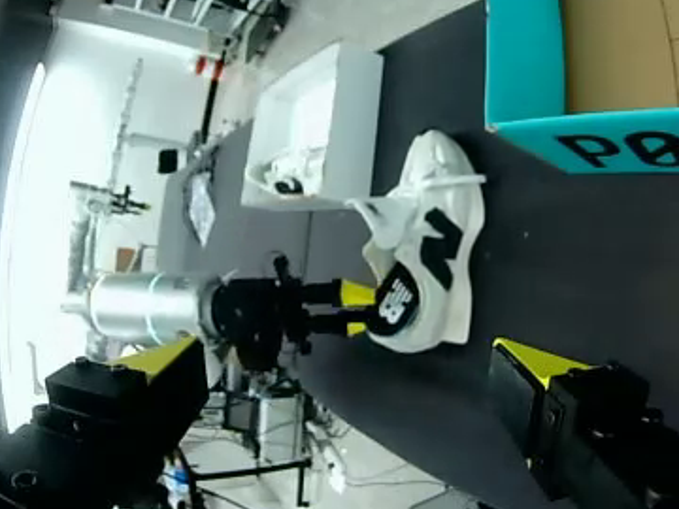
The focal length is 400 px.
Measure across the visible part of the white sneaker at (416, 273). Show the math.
Actual size ≈ 27.5 cm
Endpoints: (416, 138), (416, 351)
Size in the image = 351 - 138 = 213 px
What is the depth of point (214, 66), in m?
4.858
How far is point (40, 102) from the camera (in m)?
3.691
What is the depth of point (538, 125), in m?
0.274
